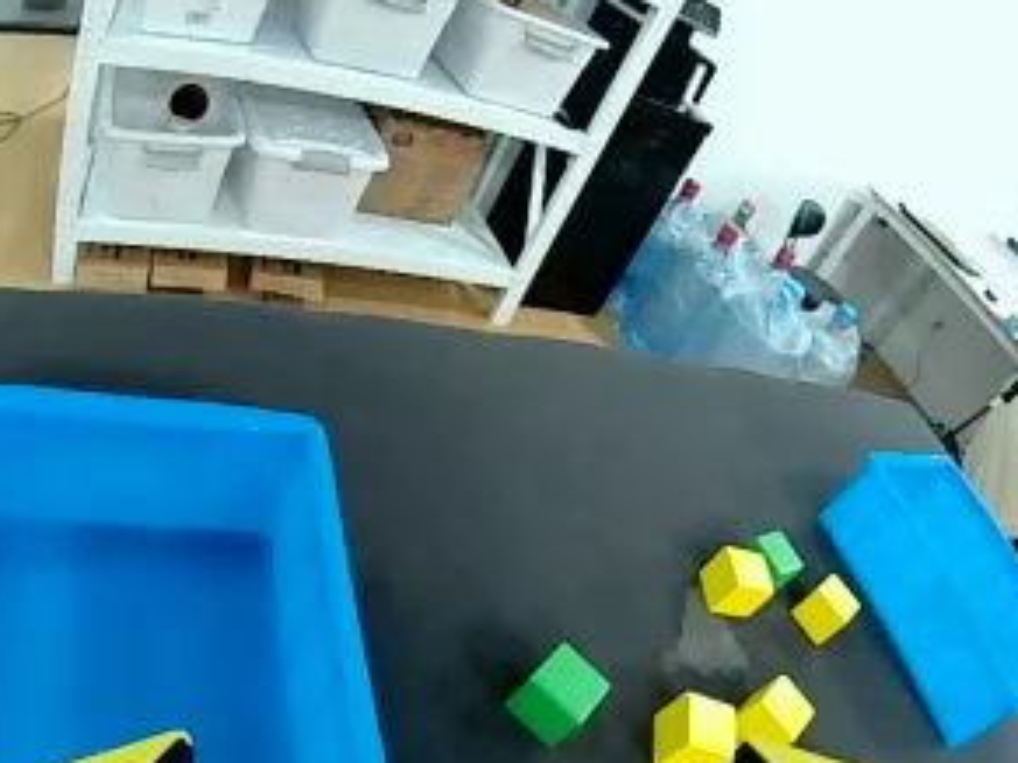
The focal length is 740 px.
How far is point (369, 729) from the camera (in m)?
0.218
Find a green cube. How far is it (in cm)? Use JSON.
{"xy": [561, 691], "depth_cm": 30.5}
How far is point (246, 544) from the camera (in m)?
0.322
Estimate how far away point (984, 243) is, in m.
2.625
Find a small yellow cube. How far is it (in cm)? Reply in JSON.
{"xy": [827, 610], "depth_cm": 42.8}
